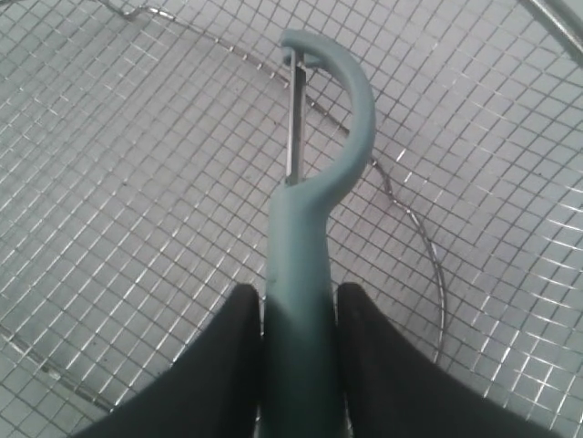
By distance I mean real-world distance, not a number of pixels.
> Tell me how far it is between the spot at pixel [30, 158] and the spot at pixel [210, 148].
6.3 cm
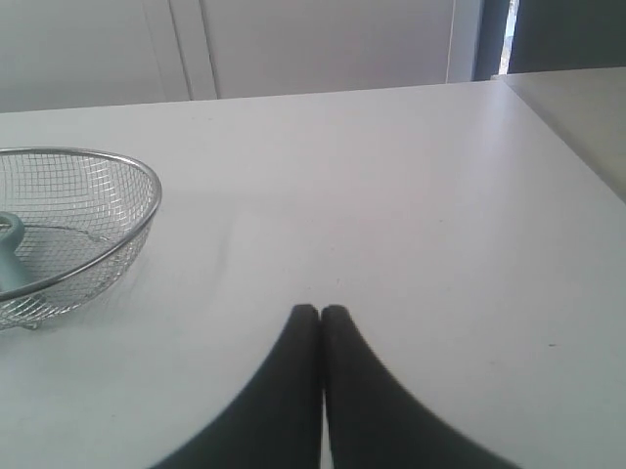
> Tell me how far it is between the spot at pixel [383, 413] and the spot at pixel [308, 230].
36.3 cm
